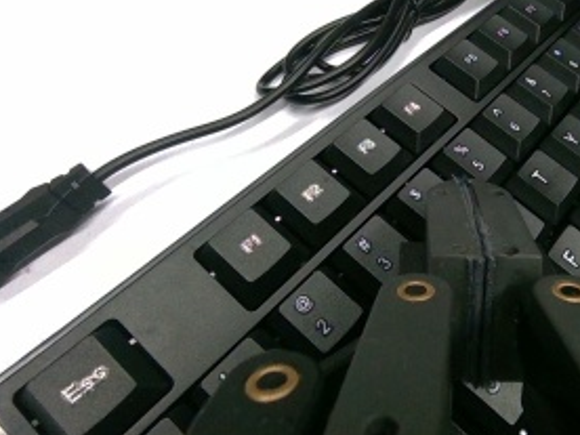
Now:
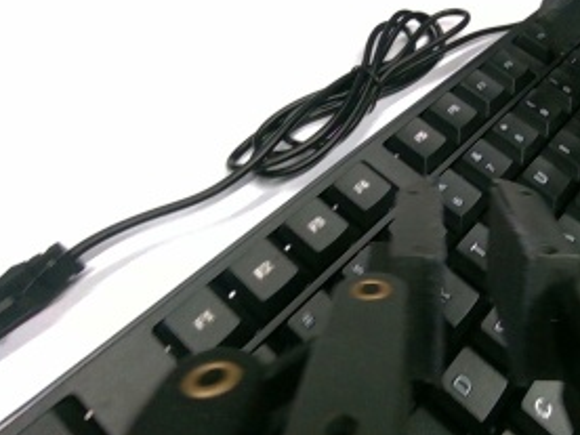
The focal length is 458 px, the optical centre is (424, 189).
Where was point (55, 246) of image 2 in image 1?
[78, 168]
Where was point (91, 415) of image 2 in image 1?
[135, 340]
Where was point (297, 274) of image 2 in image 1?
[349, 197]
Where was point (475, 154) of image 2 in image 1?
[529, 79]
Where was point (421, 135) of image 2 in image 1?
[471, 57]
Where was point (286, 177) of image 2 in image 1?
[322, 104]
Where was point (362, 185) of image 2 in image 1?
[412, 107]
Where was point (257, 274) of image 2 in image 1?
[306, 196]
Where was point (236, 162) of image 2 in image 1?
[267, 86]
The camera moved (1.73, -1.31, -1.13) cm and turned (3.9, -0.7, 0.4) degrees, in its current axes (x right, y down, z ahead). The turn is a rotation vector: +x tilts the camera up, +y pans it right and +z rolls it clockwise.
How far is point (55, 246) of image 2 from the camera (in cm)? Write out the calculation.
Match in image 1: (78, 168)
Lens distortion: small
Without the rotation = (78, 168) rotated by (-3.9, 0.7, -0.4) degrees = (87, 202)
Shift in y = 202 - 246 = -44 px
Pixels from centre = 202 - 189 = 13 px
Depth = (focal length × move down - pixels from centre × move ahead) / shift = (458 × (-1.31) - 13 × (-1.13)) / (-44) = (-599.98 - (-14.69)) / (-44) = -585.29 / (-44) = 13.3 cm
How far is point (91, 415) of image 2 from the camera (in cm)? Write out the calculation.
Match in image 1: (135, 340)
Lens distortion: small
Without the rotation = (135, 340) rotated by (-3.9, 0.7, -0.4) degrees = (137, 376)
Shift in x = 137 - 91 = 46 px
Pixels from centre = 137 - 424 = -287 px
Depth = (focal length × move right - pixels from centre × move ahead) / shift = (458 × 1.73 - (-287) × (-1.13)) / 46 = (792.34 - 324.31) / 46 = 468.03 / 46 = 10.2 cm
